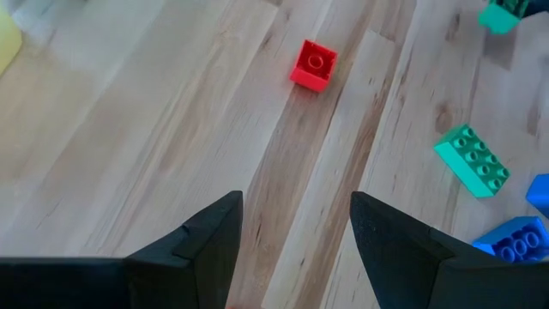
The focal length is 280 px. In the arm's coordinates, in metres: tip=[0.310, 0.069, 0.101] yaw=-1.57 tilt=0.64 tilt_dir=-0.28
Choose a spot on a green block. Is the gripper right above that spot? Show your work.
Green block: at (464, 151)
Where the gripper would land: (259, 219)
Error right in the picture: about 0.185 m
Error up in the picture: about 0.062 m
Picture right, in the arm's axes = (cos(yaw), sin(yaw)) = (cos(-1.57), sin(-1.57)) = (0.001, -1.000)
Picture up, in the arm's axes = (-sin(yaw), cos(yaw)) = (1.000, 0.001)
Move = error right * picture right + error up * picture up = 0.185 * (0.001, -1.000) + 0.062 * (1.000, 0.001) = (0.062, -0.185) m
New position = tip + move = (0.310, 0.069) + (0.062, -0.185) = (0.372, -0.116) m
Length of the move = sqrt(0.062^2 + (-0.185)^2) = 0.195 m
Lined up (within 0.02 m)? 0.195 >= 0.02, so no
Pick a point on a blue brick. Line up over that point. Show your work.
Blue brick: at (517, 240)
Where the gripper would land: (259, 219)
Error right in the picture: about 0.225 m
Error up in the picture: about -0.017 m
Picture right, in the arm's axes = (cos(yaw), sin(yaw)) = (cos(-1.57), sin(-1.57)) = (0.001, -1.000)
Picture up, in the arm's axes = (-sin(yaw), cos(yaw)) = (1.000, 0.001)
Move = error right * picture right + error up * picture up = 0.225 * (0.001, -1.000) + (-0.017) * (1.000, 0.001) = (-0.017, -0.225) m
New position = tip + move = (0.310, 0.069) + (-0.017, -0.225) = (0.293, -0.156) m
Length of the move = sqrt((-0.017)^2 + (-0.225)^2) = 0.226 m
Lined up before moving (within 0.02 m)? 0.226 >= 0.02, so no
